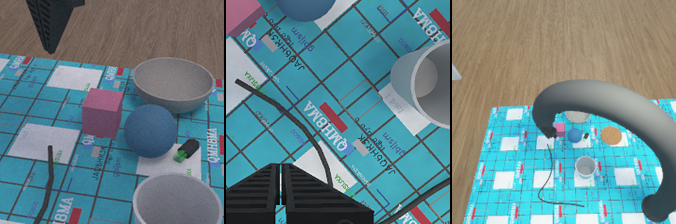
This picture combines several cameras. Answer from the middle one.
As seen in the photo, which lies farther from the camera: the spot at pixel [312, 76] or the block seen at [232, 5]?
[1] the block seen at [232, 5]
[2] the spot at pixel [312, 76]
[2] the spot at pixel [312, 76]
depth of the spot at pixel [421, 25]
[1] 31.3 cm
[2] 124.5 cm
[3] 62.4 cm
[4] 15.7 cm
[1] 31.3 cm
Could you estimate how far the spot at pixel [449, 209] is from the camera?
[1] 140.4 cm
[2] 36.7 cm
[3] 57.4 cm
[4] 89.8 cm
[2] 36.7 cm
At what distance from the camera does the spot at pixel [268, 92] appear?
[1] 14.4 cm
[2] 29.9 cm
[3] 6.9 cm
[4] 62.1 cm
[2] 29.9 cm
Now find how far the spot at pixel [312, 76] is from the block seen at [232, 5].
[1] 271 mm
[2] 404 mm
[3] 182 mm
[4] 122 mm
[4] 122 mm
